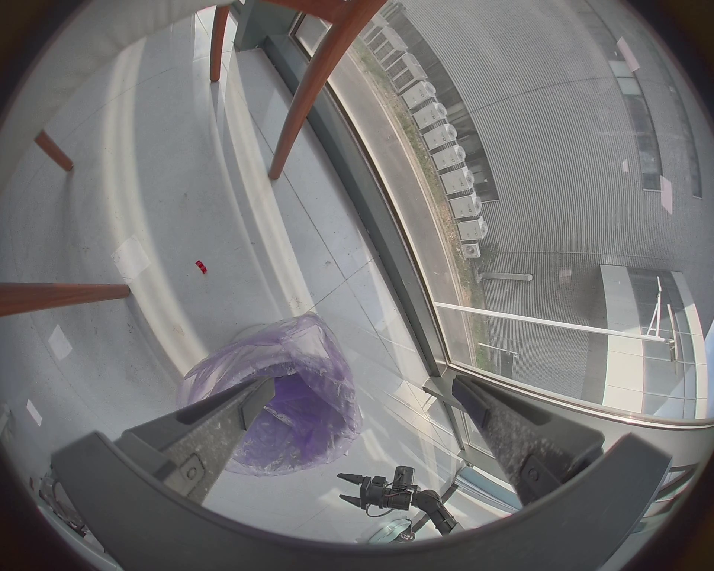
Operator: Depth estimate for pixel (407, 134), please. Round it.
Robot: Around 42cm
Operator: From the camera, how far is pixel (456, 245)? Round it.
Robot: Around 51cm
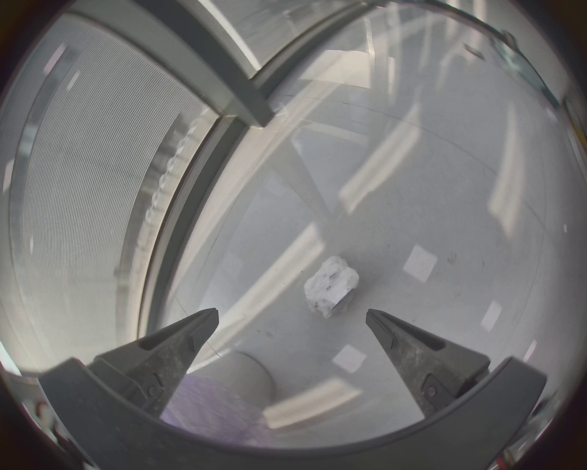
Operator: Depth estimate for pixel (276, 139), please. Round it.
Robot: Around 40cm
Operator: From the camera, how far is pixel (202, 218)? Round it.
Robot: Around 48cm
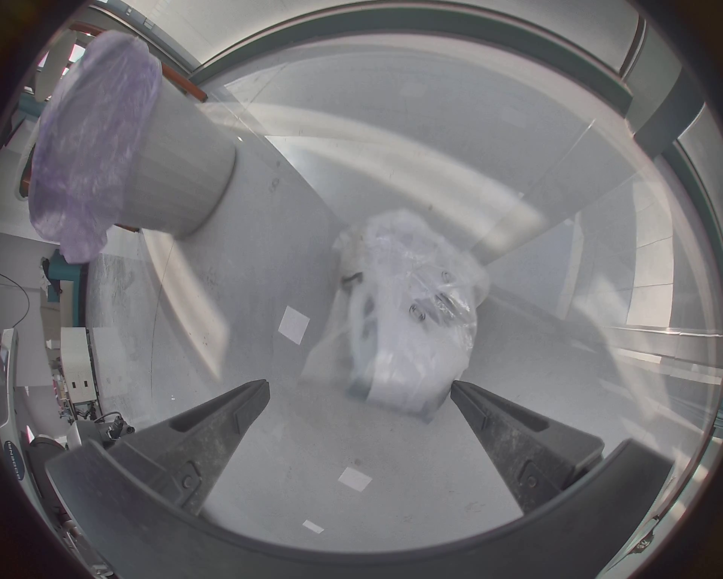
Operator: Depth estimate for pixel (537, 262), please. Round it.
Robot: Around 13cm
Operator: From the camera, how far is pixel (463, 216)? Round it.
Robot: Around 15cm
